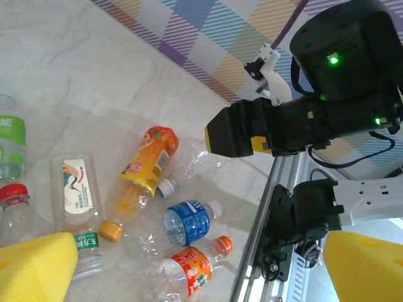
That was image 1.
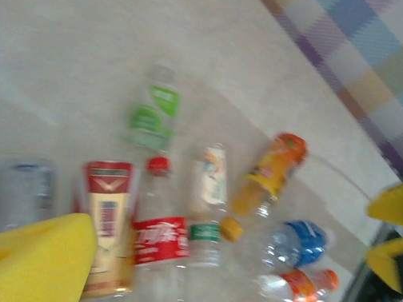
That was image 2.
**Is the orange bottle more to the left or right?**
Right.

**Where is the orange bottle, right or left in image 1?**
Left.

